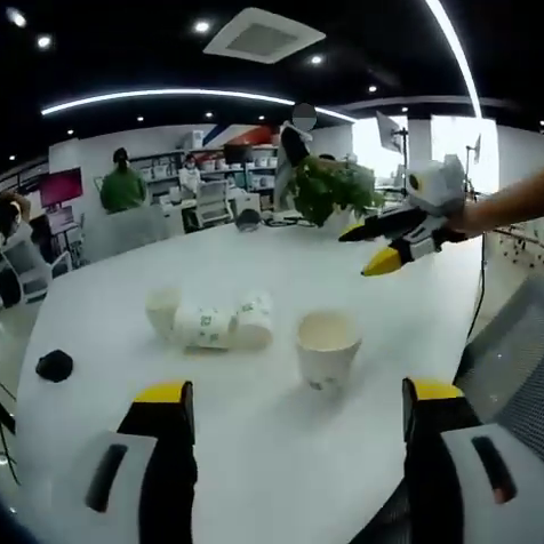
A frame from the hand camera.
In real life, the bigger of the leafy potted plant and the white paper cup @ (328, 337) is the leafy potted plant.
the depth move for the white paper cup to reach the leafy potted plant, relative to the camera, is farther
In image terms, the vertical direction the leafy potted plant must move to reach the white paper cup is down.
